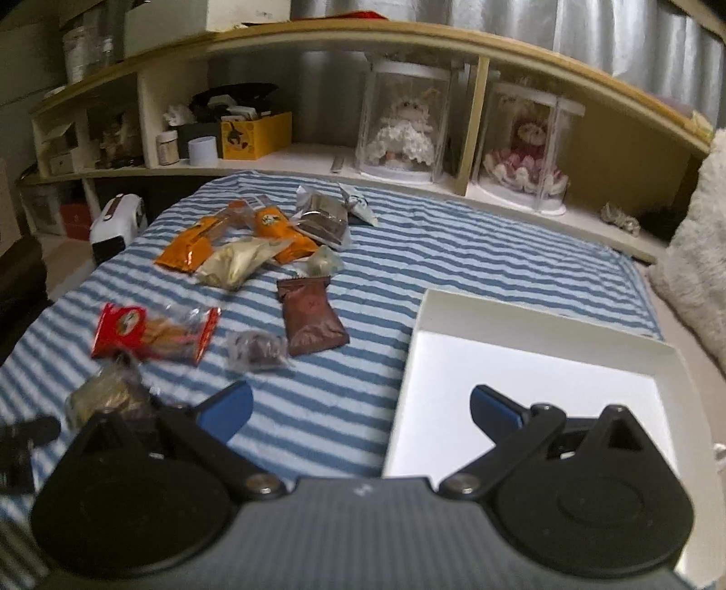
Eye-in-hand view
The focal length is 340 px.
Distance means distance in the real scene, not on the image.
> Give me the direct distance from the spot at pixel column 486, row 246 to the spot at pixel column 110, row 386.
46.6 cm
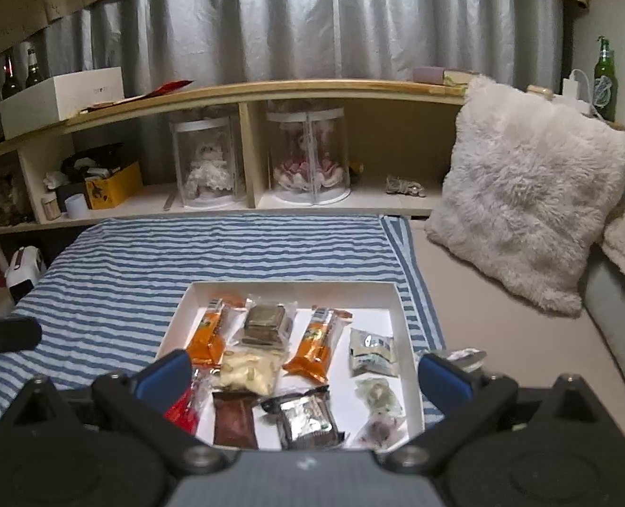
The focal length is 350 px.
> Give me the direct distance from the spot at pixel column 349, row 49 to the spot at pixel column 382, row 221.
54.2 cm
